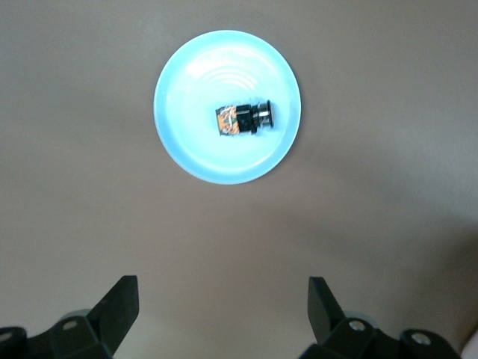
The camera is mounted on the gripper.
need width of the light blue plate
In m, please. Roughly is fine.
0.18 m.
